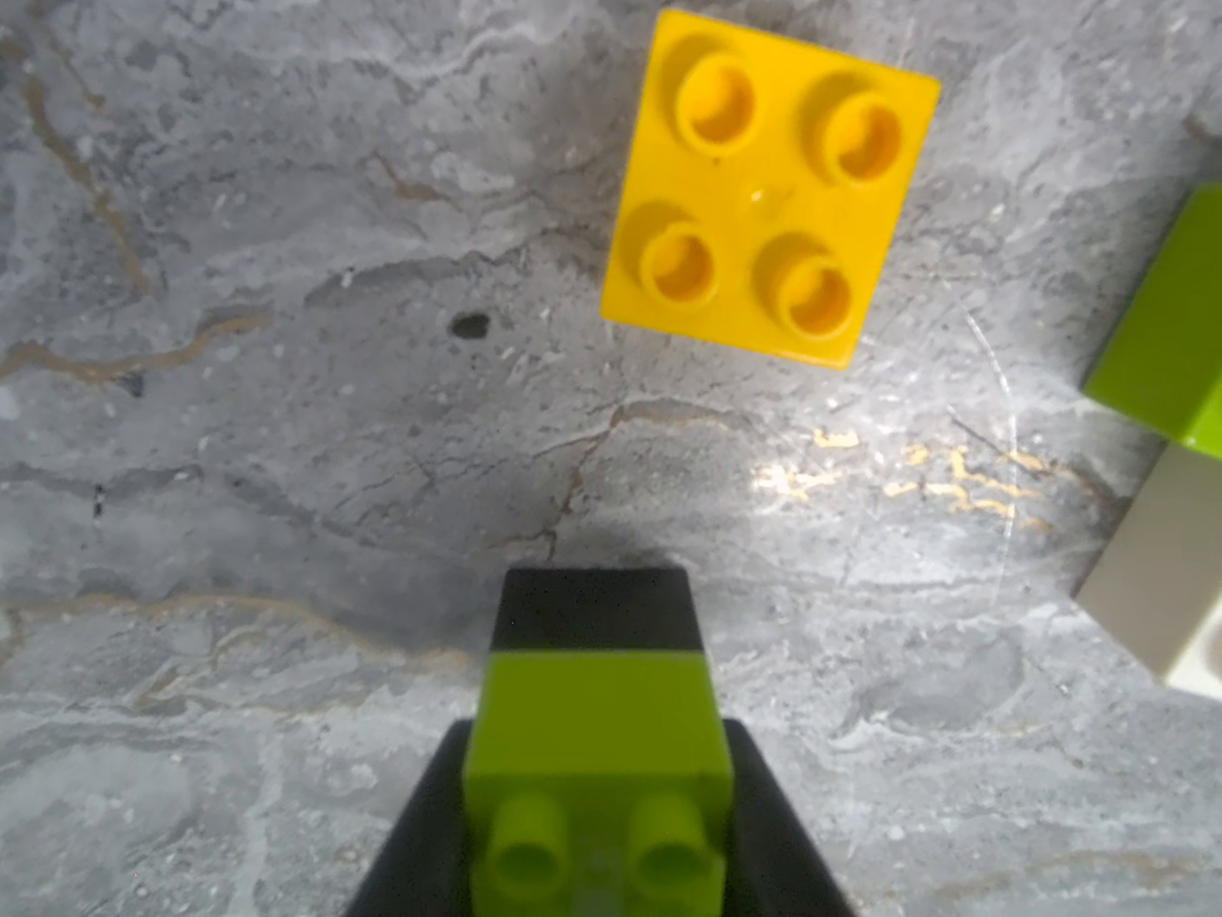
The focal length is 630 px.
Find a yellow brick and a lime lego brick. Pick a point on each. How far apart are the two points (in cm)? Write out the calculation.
Yellow brick: pixel (779, 135), depth ~ 6.1 cm
Lime lego brick: pixel (599, 767), depth ~ 7.1 cm
Gap across the image ~ 6.5 cm
Depth gap = 7.1 - 6.1 = 1.0 cm
Distance = sqrt(gap across the image**2 + depth gap**2) = sqrt(6.5**2 + 1.0**2) = 6.6 cm
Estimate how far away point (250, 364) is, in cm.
9.0
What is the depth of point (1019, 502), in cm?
9.9
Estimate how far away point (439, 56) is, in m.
0.077
